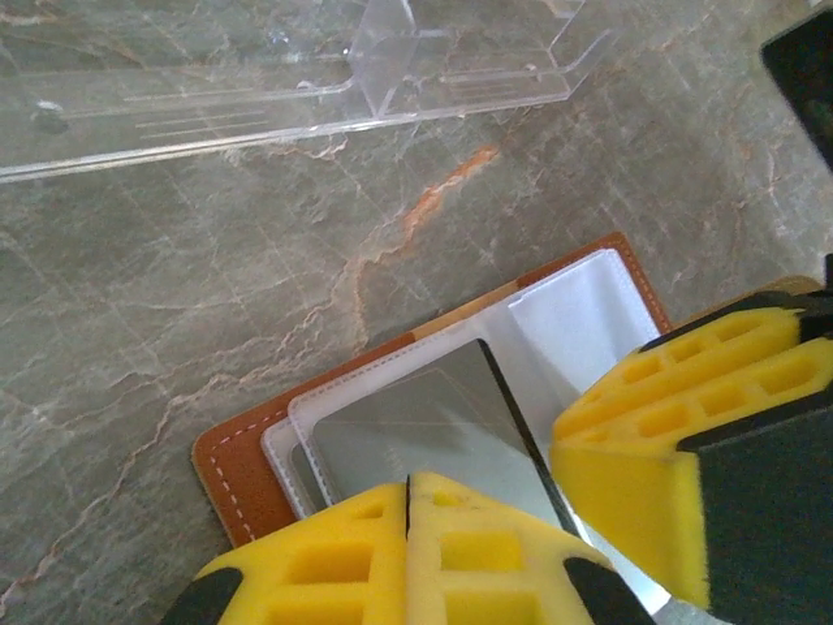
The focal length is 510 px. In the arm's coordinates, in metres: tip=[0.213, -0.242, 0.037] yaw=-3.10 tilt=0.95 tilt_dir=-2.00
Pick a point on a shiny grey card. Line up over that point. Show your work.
Shiny grey card: pixel (444, 419)
Where the gripper would land: (353, 504)
Gap right in the picture ≈ 0.022 m
Gap up in the picture ≈ 0.020 m
Picture right, in the arm's axes = (cos(yaw), sin(yaw)) = (cos(-3.10), sin(-3.10)) = (-0.999, -0.042)
Picture up, in the arm's axes = (-sin(yaw), cos(yaw)) = (0.042, -0.999)
Move = gap right × picture right + gap up × picture up = 0.022 × (-0.999, -0.042) + 0.020 × (0.042, -0.999) = (-0.021, -0.021) m
Goal = tip + move = (0.213, -0.242) + (-0.021, -0.021) = (0.192, -0.263) m
Length of the move = √((-0.021)² + (-0.021)²) = 0.030 m
Lined up before moving (within 0.02 m)? 0.030 ≥ 0.02, so no
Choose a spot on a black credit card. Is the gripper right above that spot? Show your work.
Black credit card: pixel (799, 55)
Where the gripper would land: (353, 504)
Gap right in the picture ≈ 0.055 m
Gap up in the picture ≈ 0.083 m
Picture right, in the arm's axes = (cos(yaw), sin(yaw)) = (cos(-3.10), sin(-3.10)) = (-0.999, -0.042)
Picture up, in the arm's axes = (-sin(yaw), cos(yaw)) = (0.042, -0.999)
Move = gap right × picture right + gap up × picture up = 0.055 × (-0.999, -0.042) + 0.083 × (0.042, -0.999) = (-0.051, -0.085) m
Goal = tip + move = (0.213, -0.242) + (-0.051, -0.085) = (0.162, -0.327) m
Length of the move = √((-0.051)² + (-0.085)²) = 0.099 m
Lined up (within 0.02 m)? 0.099 ≥ 0.02, so no
